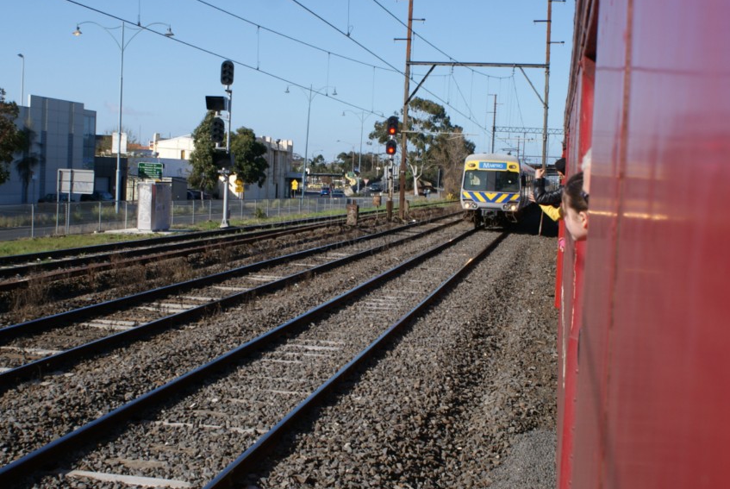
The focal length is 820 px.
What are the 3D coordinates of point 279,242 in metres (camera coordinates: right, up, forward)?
(-2.72, 0.05, 25.94)

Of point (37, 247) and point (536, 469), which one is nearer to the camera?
point (536, 469)

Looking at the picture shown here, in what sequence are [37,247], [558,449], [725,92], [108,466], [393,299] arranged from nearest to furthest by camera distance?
[725,92]
[558,449]
[108,466]
[393,299]
[37,247]

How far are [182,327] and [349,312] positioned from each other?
2.87m

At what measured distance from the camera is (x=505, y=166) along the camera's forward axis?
3367 cm

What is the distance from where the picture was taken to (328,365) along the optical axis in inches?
380

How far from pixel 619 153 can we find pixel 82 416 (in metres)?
6.58

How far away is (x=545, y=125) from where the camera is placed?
4307 centimetres

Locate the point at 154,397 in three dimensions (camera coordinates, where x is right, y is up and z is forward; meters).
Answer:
(-2.01, -1.46, 7.77)

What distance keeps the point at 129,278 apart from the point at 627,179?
1576 centimetres

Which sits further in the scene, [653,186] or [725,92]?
[653,186]

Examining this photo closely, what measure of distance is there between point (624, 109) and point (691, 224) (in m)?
0.76

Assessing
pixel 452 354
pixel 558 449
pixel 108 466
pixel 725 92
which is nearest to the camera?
pixel 725 92

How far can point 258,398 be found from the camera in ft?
26.9

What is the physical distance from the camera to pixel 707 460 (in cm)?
87

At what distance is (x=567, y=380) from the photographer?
3561 mm

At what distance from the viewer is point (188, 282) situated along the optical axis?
15.7 m

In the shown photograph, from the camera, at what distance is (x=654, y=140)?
4.26 feet

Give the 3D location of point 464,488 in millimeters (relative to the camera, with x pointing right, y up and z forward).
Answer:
(771, -1899, 6402)

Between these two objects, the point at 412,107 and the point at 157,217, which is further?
the point at 412,107

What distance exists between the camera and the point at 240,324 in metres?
11.9

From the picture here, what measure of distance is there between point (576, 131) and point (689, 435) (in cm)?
564

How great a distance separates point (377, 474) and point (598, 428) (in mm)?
4713
